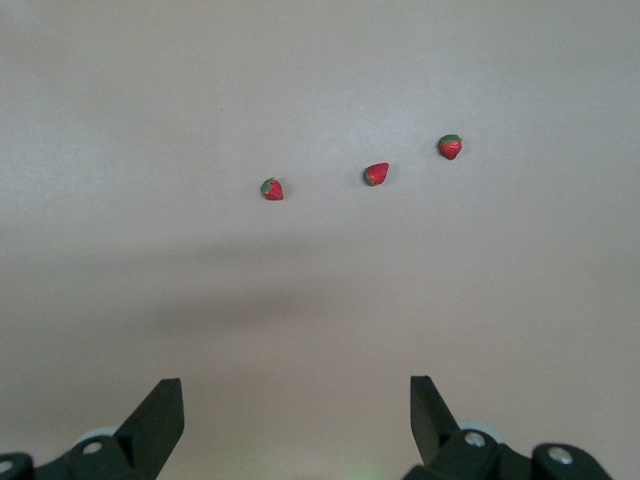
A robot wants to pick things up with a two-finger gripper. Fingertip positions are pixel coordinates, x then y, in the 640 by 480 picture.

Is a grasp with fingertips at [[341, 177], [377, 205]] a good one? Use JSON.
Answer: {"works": false, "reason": "misses"}

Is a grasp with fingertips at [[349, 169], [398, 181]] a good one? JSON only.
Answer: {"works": true}

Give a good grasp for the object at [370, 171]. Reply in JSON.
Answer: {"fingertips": [[374, 155], [374, 192]]}

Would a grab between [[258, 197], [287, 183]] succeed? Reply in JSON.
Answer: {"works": true}

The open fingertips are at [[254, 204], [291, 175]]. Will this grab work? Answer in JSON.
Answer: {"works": true}

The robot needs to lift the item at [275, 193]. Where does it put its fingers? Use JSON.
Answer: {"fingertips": [[256, 188], [289, 191]]}

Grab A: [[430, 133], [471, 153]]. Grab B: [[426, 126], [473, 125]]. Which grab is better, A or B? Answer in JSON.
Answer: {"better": "A", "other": "misses"}

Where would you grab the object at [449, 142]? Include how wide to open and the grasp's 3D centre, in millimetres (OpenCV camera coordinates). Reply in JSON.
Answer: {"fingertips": [[445, 129], [452, 163]], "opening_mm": 53, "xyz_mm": [193, -145, 589]}

